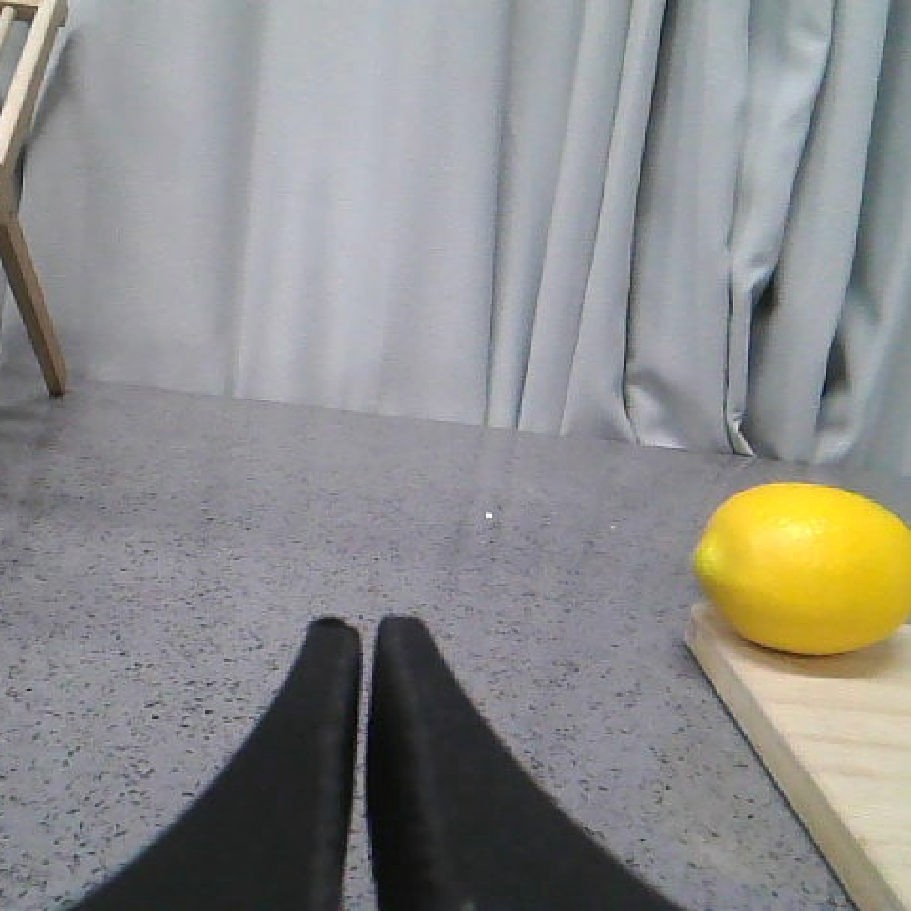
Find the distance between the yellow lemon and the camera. Looks like 33.1 centimetres.
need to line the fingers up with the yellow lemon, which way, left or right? right
